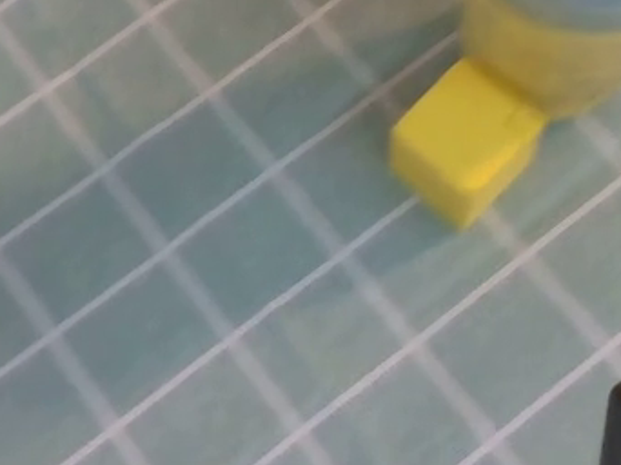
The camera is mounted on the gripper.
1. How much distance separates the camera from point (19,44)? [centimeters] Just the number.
43.1
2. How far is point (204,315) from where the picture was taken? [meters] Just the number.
0.388
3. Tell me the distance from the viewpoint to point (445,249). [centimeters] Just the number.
39.1
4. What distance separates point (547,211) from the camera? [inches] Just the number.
15.5
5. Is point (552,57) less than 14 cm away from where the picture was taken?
No.
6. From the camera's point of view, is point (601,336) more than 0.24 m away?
Yes.
